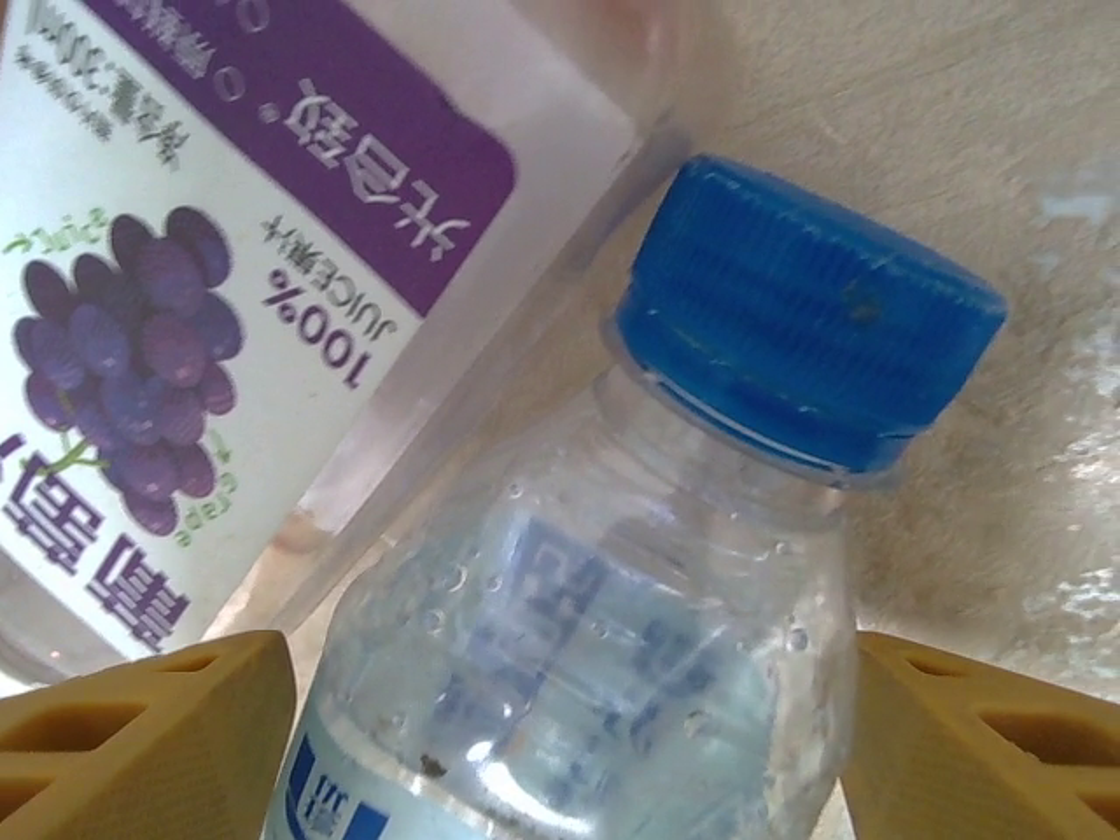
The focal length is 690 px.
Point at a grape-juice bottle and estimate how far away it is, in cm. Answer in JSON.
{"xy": [282, 210], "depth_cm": 6.5}
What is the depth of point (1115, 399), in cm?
7.9
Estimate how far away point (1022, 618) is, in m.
0.092
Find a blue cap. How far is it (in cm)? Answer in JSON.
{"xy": [791, 319], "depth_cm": 6.8}
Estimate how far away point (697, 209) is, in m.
0.071
